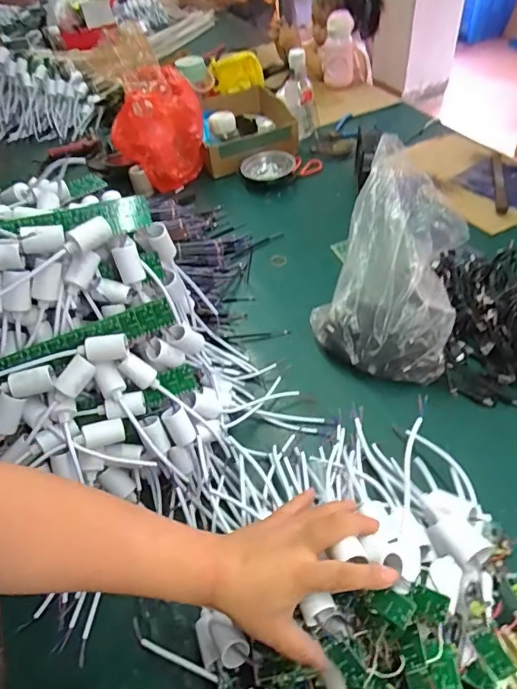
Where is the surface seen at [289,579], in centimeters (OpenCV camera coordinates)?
(2.5, 19.5, 38.4)

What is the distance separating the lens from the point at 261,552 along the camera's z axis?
0.400 m

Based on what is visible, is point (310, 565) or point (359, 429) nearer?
point (310, 565)

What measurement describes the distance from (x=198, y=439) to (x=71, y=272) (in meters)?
0.250

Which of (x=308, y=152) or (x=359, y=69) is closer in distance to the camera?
(x=308, y=152)

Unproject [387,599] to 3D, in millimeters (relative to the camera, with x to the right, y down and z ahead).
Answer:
(108, 214, 386)

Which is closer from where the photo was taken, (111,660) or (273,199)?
(111,660)

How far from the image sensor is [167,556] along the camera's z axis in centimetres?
37.8

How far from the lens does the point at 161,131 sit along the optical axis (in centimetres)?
113.5

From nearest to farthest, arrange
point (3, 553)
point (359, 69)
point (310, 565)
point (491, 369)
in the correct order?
point (3, 553) → point (310, 565) → point (491, 369) → point (359, 69)

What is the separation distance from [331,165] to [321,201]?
0.169 metres

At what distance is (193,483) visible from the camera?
60.1 cm

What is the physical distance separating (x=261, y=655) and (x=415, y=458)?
0.913 feet

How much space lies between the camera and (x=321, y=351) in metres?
0.761

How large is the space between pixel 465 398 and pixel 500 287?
0.245 meters

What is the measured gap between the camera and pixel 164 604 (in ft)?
1.728

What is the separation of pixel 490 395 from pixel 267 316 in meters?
0.376

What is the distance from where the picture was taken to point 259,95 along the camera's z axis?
4.338 feet

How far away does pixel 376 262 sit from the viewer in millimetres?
723

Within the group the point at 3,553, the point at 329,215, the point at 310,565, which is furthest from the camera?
the point at 329,215

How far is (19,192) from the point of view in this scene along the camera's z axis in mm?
655

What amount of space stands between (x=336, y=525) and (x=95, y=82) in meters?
1.912

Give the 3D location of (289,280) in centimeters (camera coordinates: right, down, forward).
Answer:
(6.0, -12.2, 88.2)
